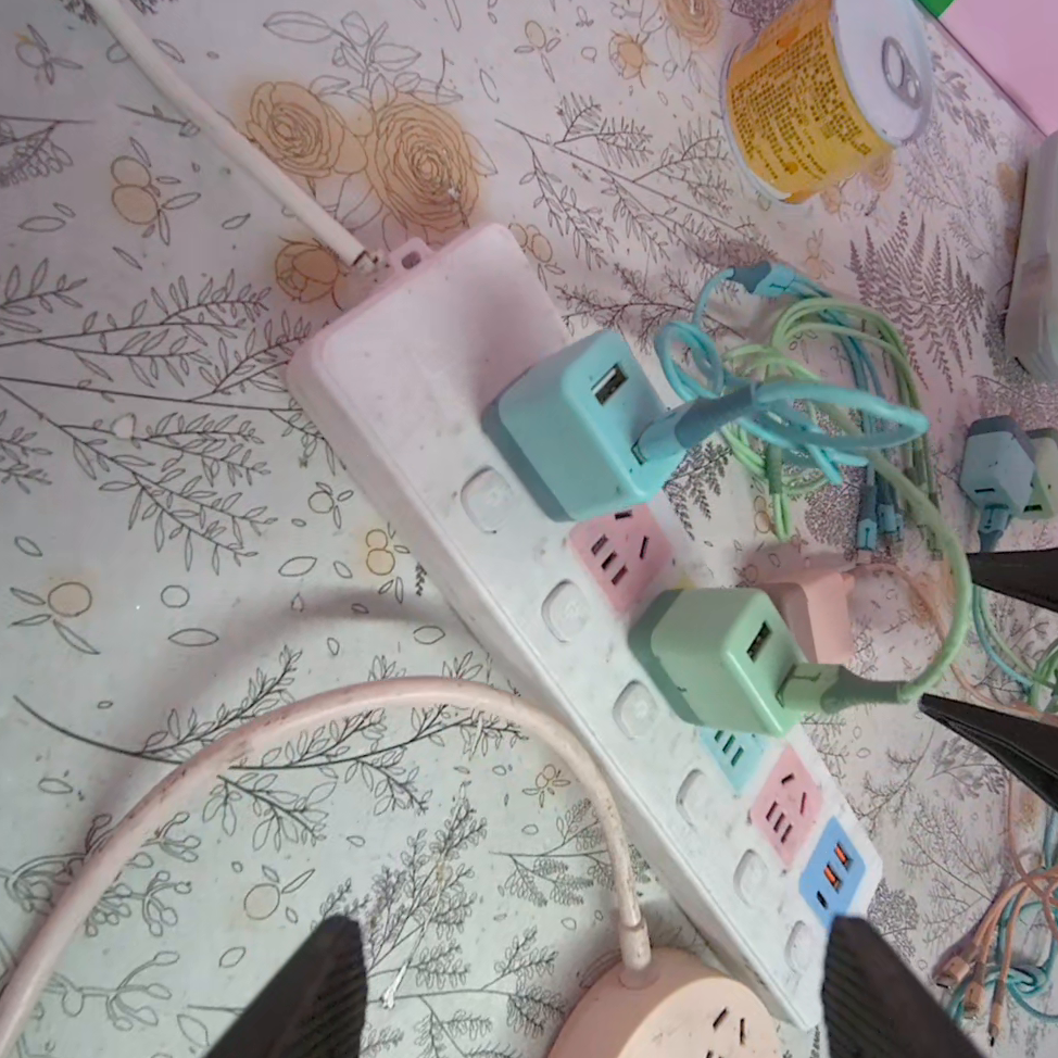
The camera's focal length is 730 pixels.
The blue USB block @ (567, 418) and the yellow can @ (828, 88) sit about 8.3 in from each other.
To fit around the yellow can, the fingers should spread 2.8 in.
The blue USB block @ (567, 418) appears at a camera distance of 7.4 in.
